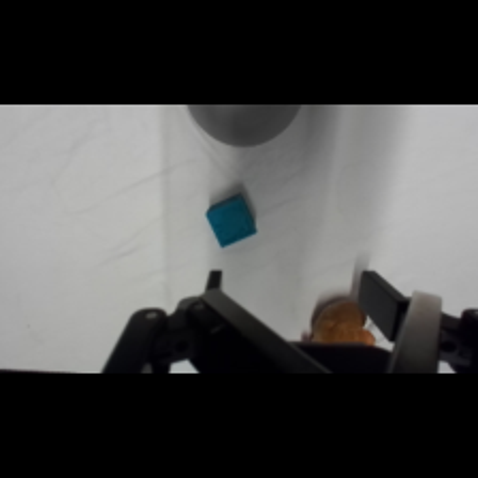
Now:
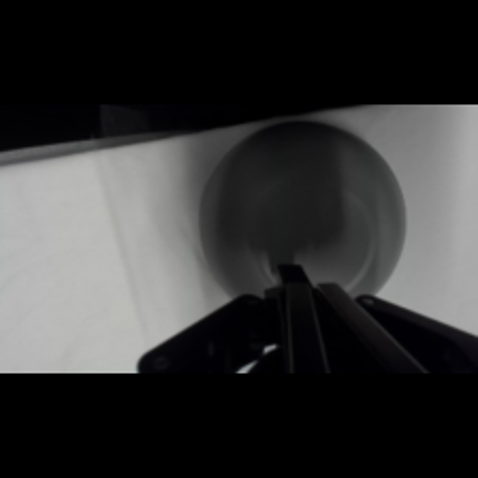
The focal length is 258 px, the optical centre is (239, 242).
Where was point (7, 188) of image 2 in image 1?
out of view
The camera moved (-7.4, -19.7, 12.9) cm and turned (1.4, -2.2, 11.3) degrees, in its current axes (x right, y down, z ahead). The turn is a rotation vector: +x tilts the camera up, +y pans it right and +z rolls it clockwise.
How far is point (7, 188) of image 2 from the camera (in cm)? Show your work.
Same point in image 1: out of view, so can't triangulate
Depth ≈ 22.1 cm
